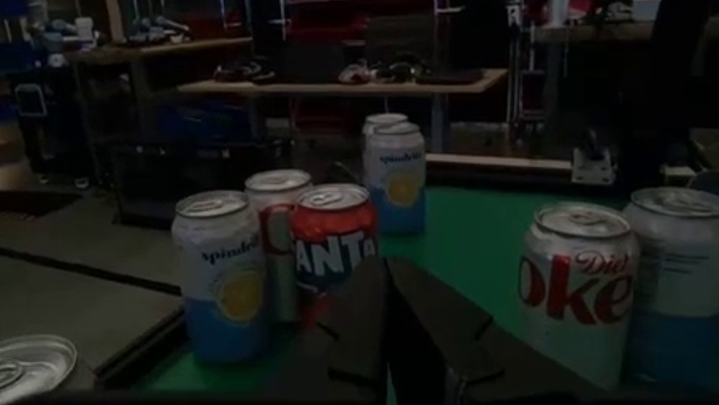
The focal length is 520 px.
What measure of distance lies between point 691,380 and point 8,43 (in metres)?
5.577

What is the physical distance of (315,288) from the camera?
14.78 inches

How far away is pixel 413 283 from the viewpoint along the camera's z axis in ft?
0.295

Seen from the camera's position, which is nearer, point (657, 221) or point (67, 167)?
point (657, 221)

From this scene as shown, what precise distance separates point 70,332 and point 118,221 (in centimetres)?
127.6

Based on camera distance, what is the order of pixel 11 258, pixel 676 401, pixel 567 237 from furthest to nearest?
pixel 11 258
pixel 567 237
pixel 676 401

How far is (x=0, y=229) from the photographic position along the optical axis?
10.149 feet

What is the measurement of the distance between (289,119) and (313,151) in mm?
300

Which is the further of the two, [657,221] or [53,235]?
[53,235]

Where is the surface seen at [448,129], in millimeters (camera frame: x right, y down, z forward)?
(491, -408, 2892)

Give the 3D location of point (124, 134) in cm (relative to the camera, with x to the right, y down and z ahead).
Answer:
(-158.7, -46.0, 337.1)

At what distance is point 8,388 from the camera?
0.189 m

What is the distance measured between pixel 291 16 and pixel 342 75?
127.5cm

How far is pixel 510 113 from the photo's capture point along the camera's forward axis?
3503mm

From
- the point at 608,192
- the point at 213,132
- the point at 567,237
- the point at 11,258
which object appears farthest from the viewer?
the point at 213,132

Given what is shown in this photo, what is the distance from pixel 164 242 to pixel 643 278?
280.3 centimetres

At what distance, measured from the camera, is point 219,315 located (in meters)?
0.369

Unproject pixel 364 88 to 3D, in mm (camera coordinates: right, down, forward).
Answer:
(20, -568, 2549)

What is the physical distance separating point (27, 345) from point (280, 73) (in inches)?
113.07

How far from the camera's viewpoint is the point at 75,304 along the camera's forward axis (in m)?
2.199

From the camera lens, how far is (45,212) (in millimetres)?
3349

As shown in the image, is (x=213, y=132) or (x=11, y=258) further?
(x=213, y=132)

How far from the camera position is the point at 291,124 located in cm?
375.6
